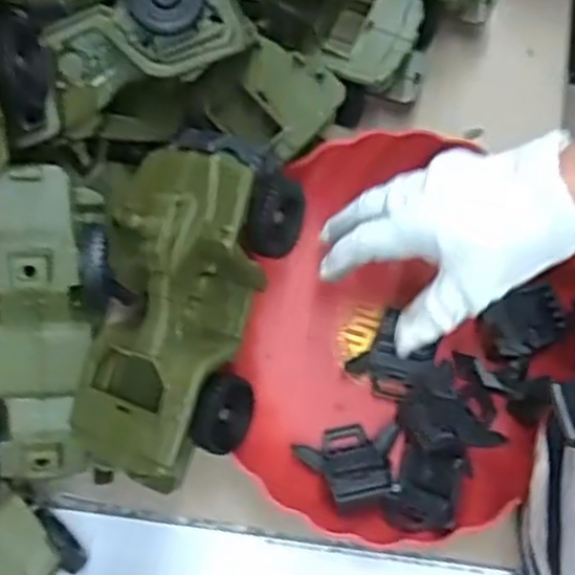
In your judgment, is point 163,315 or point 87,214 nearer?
point 163,315

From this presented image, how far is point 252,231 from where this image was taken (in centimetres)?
44.3

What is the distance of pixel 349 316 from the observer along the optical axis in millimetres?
532

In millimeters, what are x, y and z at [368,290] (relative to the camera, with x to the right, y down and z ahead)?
(53, 2, 532)

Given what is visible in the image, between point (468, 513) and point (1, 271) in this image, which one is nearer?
point (1, 271)

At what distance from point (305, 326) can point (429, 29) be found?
9.00 inches

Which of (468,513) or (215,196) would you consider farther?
(468,513)

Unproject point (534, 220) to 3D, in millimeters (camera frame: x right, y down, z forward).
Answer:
(124, -33, 406)

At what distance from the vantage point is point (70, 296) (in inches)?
17.66

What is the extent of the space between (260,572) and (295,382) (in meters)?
0.12

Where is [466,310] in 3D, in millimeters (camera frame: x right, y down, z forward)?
(96, 12, 434)

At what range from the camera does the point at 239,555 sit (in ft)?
1.64

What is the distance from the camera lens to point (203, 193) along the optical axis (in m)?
0.42

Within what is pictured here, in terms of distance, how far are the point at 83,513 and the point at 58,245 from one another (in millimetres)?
179

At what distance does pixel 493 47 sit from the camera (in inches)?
23.96

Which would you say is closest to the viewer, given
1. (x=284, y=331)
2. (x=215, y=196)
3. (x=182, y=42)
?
(x=215, y=196)

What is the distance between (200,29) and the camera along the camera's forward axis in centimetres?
46.0

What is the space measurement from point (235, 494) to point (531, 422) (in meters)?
0.19

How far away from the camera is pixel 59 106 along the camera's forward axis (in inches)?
18.43

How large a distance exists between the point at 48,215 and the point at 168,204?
0.07 metres

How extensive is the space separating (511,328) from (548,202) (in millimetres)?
122

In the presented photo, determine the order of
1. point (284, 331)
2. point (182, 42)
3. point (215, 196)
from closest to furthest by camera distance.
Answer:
point (215, 196) < point (182, 42) < point (284, 331)

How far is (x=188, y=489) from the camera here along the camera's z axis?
51.2 cm
